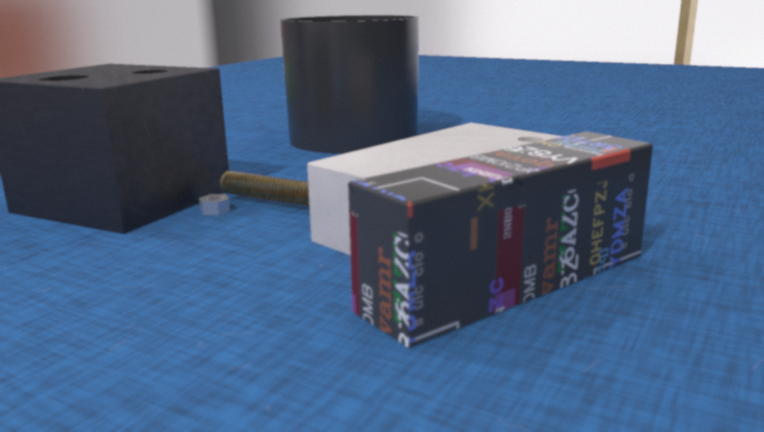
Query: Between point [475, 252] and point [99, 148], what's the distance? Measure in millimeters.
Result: 179 mm
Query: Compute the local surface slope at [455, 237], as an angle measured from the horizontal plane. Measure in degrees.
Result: 90 degrees
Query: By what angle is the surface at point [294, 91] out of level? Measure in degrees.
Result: 89 degrees
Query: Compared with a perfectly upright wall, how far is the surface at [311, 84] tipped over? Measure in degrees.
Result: 1 degree
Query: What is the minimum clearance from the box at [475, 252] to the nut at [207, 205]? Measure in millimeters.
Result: 126 mm
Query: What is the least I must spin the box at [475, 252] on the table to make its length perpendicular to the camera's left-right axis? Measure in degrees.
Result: 54 degrees
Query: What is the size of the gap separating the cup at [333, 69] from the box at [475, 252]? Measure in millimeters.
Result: 185 mm
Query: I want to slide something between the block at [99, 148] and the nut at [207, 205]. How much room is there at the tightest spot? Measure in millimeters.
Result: 10 mm
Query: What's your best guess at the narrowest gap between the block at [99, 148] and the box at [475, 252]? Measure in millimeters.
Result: 134 mm
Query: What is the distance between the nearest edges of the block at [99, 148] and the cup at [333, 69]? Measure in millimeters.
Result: 93 mm
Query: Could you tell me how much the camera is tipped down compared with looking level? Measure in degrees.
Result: 19 degrees
